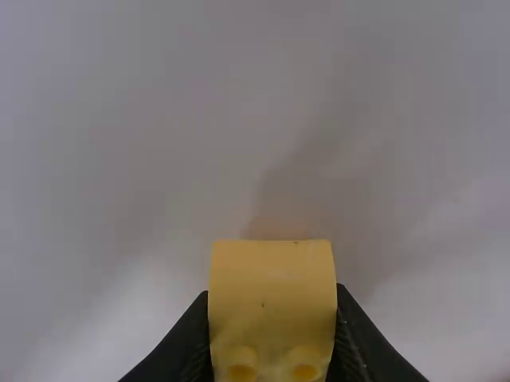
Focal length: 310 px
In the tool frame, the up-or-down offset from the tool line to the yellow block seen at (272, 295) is 0.015 m up.
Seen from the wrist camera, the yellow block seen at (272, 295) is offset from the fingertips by 0.002 m to the right.
